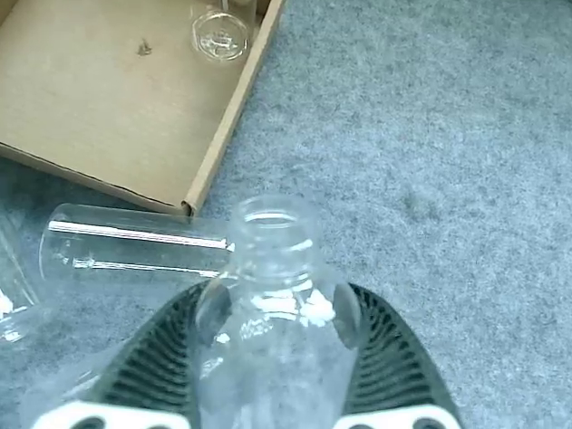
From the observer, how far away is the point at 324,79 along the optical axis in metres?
0.27

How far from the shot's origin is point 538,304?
254mm

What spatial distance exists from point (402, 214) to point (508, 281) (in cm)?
8.0

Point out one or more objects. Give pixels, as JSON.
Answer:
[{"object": "bottle", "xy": [269, 269]}]

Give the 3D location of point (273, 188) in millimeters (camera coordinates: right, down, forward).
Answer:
(-8, -15, 244)

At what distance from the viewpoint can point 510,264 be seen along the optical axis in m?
0.26

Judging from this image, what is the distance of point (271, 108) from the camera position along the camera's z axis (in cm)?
25.7

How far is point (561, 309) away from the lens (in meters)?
0.26

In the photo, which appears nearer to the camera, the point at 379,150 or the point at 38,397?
the point at 38,397

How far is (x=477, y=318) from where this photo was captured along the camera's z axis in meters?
0.24

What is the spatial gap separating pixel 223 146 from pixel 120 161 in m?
0.06

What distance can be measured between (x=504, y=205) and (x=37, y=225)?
27.9 cm

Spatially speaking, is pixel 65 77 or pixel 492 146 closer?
pixel 65 77

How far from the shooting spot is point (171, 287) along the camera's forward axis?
0.22 metres

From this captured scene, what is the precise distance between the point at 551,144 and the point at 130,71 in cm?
28.6

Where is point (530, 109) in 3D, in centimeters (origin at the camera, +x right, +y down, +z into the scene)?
(17.6, -7.5, 29.0)

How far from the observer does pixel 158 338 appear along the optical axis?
9.4 cm

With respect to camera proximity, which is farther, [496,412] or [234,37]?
[234,37]
